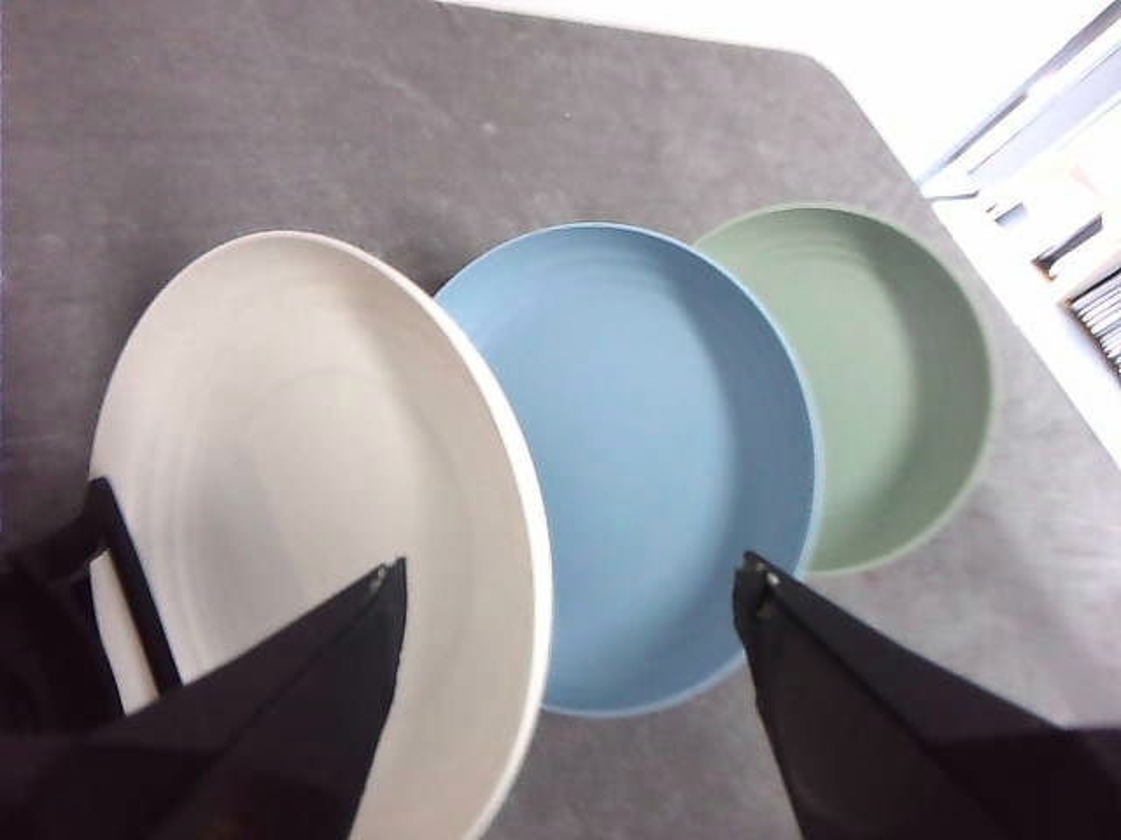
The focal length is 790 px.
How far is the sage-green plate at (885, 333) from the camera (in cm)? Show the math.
Physical size ≈ 18.1 cm
Edge pixels: (811, 206), (928, 538)
Size in pixels = √((928 - 811)² + (538 - 206)²) = 352 px
Distance from the camera = focal length × physical size / size in pixels = 790 × 18.1 / 352 = 40.6 cm
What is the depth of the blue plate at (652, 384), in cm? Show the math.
Physical size ≈ 18.9 cm
Edge pixels: (590, 224), (711, 683)
Size in pixels = √((711 - 590)² + (683 - 224)²) = 475 px
Distance from the camera = focal length × physical size / size in pixels = 790 × 18.9 / 475 = 31.4 cm
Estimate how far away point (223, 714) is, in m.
0.082
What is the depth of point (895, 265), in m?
0.413
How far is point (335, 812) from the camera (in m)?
0.101
